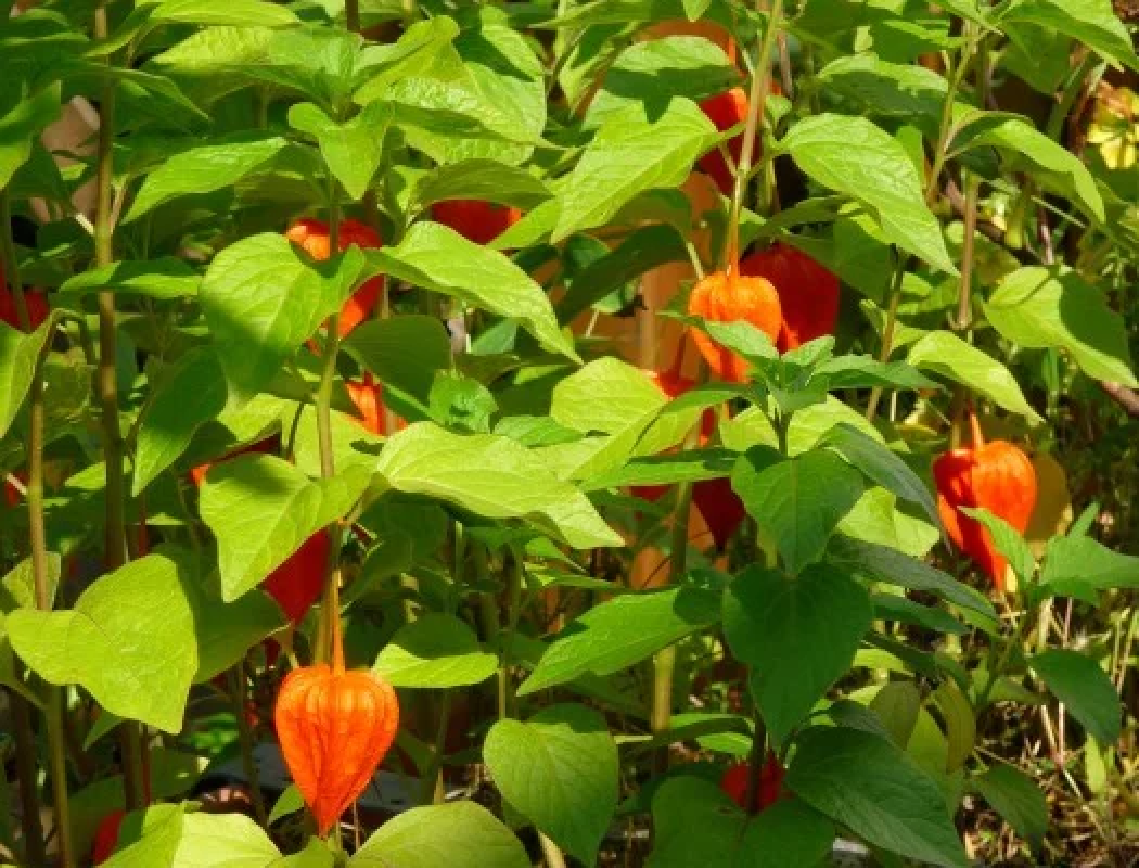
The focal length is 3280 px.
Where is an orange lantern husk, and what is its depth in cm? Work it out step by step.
Location: (335, 730)
Endpoints: (326, 834), (335, 595)
Size in pixels = √((335 - 326)² + (834 - 595)²) = 239 px
Real size ≈ 8.2 cm
Distance = focal length · real size / size in pixels = 3280 · 8.2 / 239 = 112.5 cm
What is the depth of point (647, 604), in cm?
119.7
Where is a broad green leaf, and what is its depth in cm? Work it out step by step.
Location: (491, 482)
Endpoints: (387, 443), (621, 541)
Size in pixels = √((621 - 387)² + (541 - 443)²) = 254 px
Real size ≈ 8.9 cm
Distance = focal length · real size / size in pixels = 3280 · 8.9 / 254 = 114.9 cm
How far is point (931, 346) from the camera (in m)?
1.43
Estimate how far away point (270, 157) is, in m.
1.15
